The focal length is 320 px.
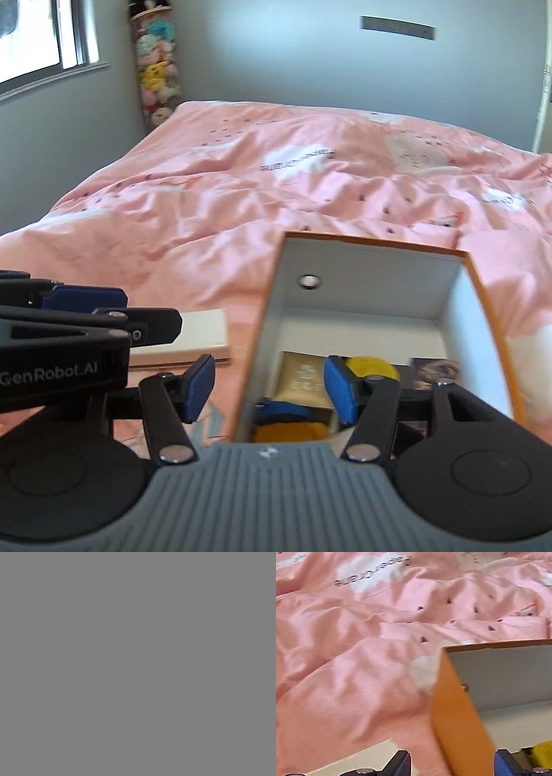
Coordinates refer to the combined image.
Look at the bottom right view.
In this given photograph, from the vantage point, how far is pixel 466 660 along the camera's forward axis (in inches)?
14.25

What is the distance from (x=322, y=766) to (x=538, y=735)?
0.278 metres

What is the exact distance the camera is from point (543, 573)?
83.6 centimetres

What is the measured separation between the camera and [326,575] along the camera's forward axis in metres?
0.681

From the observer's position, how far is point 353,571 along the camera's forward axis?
0.686 meters

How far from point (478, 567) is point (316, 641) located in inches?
20.96

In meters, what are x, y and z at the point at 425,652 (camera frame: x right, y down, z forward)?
(0.017, -0.017, 0.464)

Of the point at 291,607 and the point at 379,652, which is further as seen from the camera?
the point at 291,607

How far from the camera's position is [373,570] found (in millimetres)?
676

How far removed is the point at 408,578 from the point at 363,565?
0.374 ft

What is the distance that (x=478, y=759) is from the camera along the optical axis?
264 millimetres

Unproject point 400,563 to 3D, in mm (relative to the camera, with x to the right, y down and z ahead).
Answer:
(-32, -218, 671)

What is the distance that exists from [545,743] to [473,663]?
124 millimetres

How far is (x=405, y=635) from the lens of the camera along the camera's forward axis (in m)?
0.483

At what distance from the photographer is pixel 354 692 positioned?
0.394m

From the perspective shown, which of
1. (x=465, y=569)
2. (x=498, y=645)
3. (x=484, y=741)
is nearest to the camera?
(x=484, y=741)

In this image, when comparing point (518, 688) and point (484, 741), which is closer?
point (484, 741)

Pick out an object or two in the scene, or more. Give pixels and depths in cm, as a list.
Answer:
- orange cardboard box (463, 732): 29.3 cm
- flat white box (362, 757): 32.2 cm
- pink duvet (326, 636): 49.6 cm
